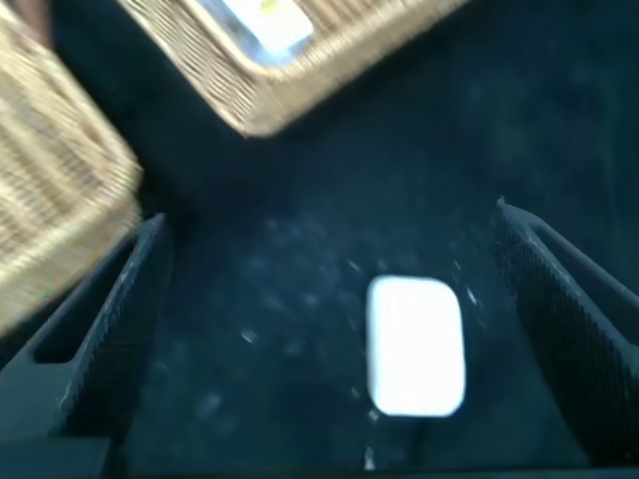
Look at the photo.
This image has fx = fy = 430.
Length of the straight line joining the block at [416, 343] and pixel [195, 105]?
about 22 centimeters
Camera-to-pixel [4, 242] range?
about 23 centimeters
Give me the range from the camera to pixel [570, 79].
about 45 centimeters
Identify the one closer to the camera: pixel [413, 37] or the block at [416, 343].
the block at [416, 343]
Can you measure pixel [413, 37] to pixel [103, 109]?
about 27 centimeters
